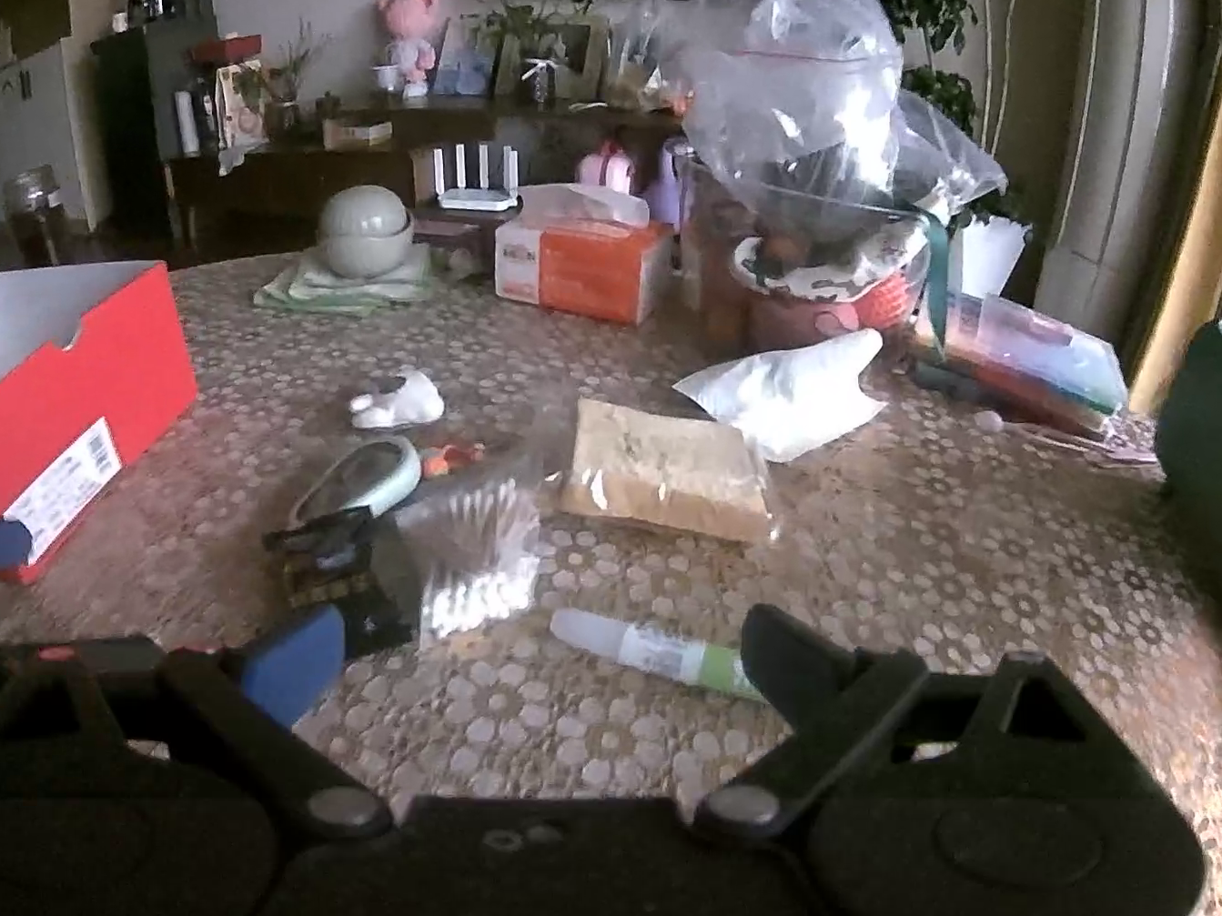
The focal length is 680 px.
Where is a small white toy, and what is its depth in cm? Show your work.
Position in the image: (398, 398)
Opposite edges: (357, 428), (437, 387)
Size in pixels = √((437 - 357)² + (428 - 387)²) = 90 px
Real size ≈ 5.6 cm
Depth = focal length × real size / size in pixels = 680 × 5.6 / 90 = 42.3 cm
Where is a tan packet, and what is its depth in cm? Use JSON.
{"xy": [661, 468], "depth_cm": 34.3}
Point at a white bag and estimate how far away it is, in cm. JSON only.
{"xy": [790, 396], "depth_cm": 42.1}
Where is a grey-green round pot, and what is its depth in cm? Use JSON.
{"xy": [367, 231], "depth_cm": 57.4}
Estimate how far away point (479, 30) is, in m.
1.815
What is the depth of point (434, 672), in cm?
27.7
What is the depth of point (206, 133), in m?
2.101
